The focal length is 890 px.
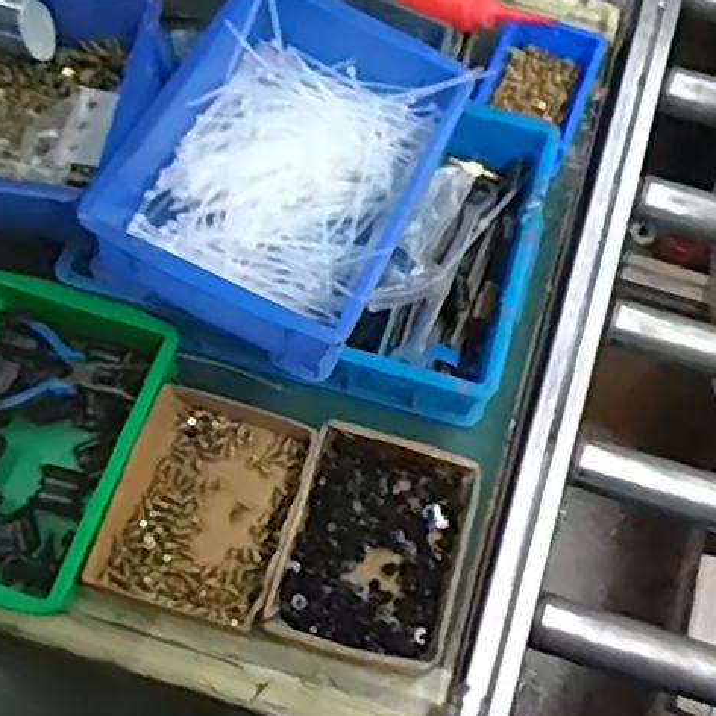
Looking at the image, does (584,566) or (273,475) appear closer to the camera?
(273,475)

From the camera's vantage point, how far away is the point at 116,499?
71.8 cm

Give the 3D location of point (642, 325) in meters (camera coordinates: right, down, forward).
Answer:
(0.275, -0.031, 0.854)

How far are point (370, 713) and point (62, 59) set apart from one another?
609mm

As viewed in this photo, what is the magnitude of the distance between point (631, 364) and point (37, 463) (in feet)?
2.564

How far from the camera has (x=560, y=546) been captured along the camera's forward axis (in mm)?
1524

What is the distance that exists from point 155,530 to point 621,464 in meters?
0.410

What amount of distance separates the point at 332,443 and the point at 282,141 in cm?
25.4

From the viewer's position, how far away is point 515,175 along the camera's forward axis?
2.735 feet

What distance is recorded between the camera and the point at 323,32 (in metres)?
0.784

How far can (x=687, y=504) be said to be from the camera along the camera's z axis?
0.789 meters

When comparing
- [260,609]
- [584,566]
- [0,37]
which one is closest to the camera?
[260,609]

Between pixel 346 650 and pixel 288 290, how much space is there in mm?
286

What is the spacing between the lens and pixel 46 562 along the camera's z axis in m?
0.705

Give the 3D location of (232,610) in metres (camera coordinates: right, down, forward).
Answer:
(-0.099, 0.200, 0.702)

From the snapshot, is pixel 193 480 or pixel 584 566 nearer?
pixel 193 480

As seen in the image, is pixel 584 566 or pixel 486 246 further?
pixel 584 566

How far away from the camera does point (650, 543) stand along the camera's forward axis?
4.978ft

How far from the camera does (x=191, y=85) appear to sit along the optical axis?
71.5 cm

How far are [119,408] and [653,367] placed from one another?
75.3cm

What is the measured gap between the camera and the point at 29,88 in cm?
79.6

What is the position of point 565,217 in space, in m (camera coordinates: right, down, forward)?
(0.203, -0.138, 0.872)

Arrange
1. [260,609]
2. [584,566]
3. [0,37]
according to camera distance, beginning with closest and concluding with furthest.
[260,609], [0,37], [584,566]
